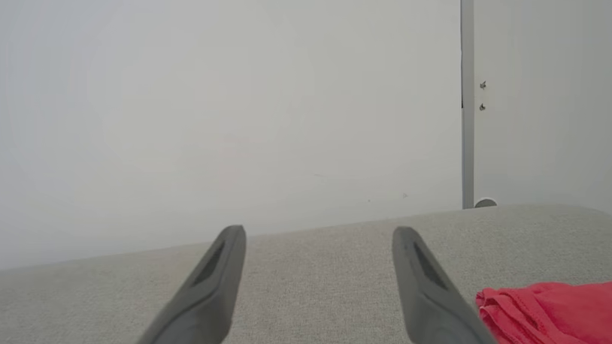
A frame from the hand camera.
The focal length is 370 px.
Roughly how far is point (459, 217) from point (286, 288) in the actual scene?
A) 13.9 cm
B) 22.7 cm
B
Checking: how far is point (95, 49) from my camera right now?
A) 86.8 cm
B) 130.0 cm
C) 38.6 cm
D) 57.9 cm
D
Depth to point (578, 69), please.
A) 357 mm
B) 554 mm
B
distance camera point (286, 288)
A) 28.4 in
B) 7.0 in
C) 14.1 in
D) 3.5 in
C
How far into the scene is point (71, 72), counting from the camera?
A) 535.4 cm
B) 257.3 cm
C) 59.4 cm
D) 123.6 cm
C
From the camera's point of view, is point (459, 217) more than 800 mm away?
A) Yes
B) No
B
